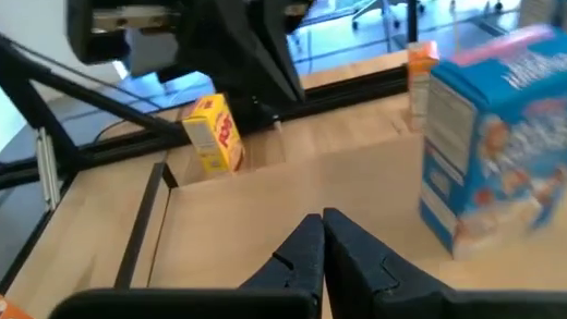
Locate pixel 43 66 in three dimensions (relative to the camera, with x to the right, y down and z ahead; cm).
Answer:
(-40.8, -15.7, 60.0)

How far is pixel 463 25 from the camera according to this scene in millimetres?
2931

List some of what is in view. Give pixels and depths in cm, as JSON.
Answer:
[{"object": "blue box", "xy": [510, 138], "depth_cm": 16.6}]

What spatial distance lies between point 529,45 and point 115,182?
65.0 centimetres

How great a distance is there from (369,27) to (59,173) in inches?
122.82

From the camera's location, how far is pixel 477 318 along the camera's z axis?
0.04m

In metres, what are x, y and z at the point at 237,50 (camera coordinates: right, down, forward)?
(-0.028, -0.066, 0.214)

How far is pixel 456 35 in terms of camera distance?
9.213 ft

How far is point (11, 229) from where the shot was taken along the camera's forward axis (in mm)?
610

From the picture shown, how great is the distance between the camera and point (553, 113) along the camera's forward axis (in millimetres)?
163

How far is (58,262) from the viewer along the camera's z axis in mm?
516

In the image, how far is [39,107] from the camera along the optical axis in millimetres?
628

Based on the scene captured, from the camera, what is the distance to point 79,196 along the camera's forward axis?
2.100ft

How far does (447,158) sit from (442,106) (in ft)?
0.10

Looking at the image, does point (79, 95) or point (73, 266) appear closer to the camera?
point (73, 266)

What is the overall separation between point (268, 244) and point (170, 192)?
0.13m

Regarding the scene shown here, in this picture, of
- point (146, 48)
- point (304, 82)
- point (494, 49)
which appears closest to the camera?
point (494, 49)

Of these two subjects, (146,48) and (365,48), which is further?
(365,48)
